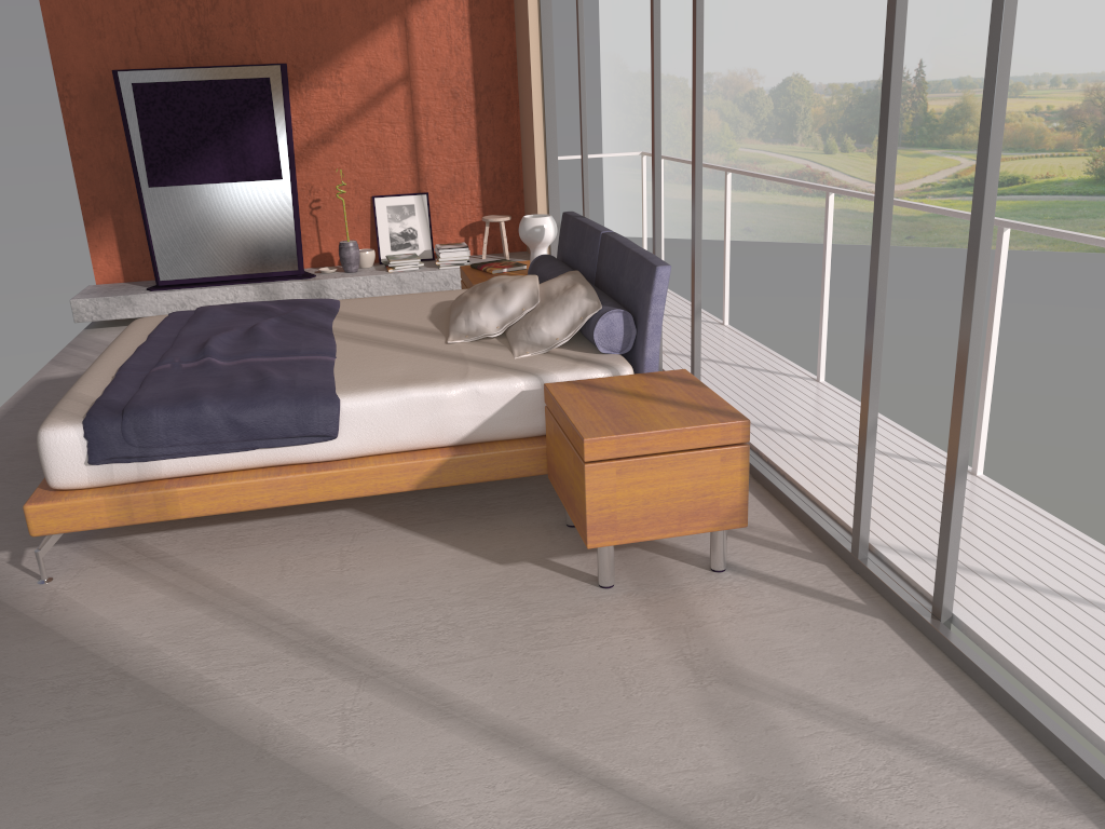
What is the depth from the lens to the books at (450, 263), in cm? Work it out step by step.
Edges: (435, 263), (469, 262)
True size parallel to the image plane ≈ 27.2 cm
Size in the image = √((469 - 435)² + (263 - 262)²) = 34 px
Focal length ≈ 960 px
Depth = focal length × true size / size in the image = 960 × 27.2 / 34 = 768.0 cm
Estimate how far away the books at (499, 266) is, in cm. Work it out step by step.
Edges: (470, 267), (528, 265)
True size parallel to the image plane ≈ 35.7 cm
Size in the image = √((528 - 470)² + (267 - 265)²) = 58 px
Depth = focal length × true size / size in the image = 960 × 35.7 / 58 = 590.9 cm
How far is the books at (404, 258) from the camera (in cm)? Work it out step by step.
Edges: (385, 257), (419, 258)
True size parallel to the image plane ≈ 27.7 cm
Size in the image = √((419 - 385)² + (258 - 257)²) = 34 px
Depth = focal length × true size / size in the image = 960 × 27.7 / 34 = 782.1 cm
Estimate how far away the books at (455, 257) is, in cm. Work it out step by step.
Edges: (437, 259), (469, 256)
True size parallel to the image plane ≈ 26.4 cm
Size in the image = √((469 - 437)² + (259 - 256)²) = 32 px
Depth = focal length × true size / size in the image = 960 × 26.4 / 32 = 792.0 cm
